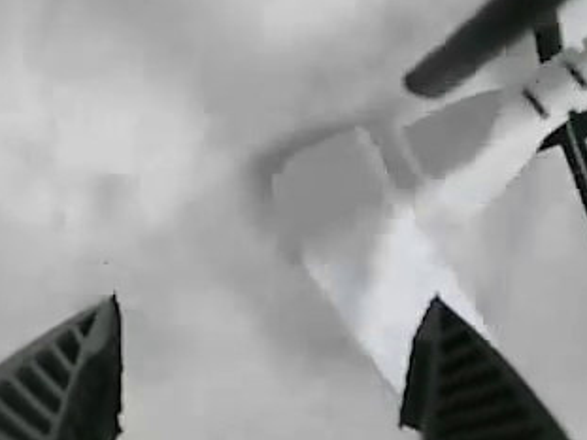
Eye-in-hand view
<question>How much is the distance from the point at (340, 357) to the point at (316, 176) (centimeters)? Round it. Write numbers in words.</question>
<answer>five centimetres</answer>
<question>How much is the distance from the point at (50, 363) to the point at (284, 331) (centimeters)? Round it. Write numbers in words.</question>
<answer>nine centimetres</answer>
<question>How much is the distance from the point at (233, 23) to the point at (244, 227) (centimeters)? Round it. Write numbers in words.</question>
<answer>five centimetres</answer>
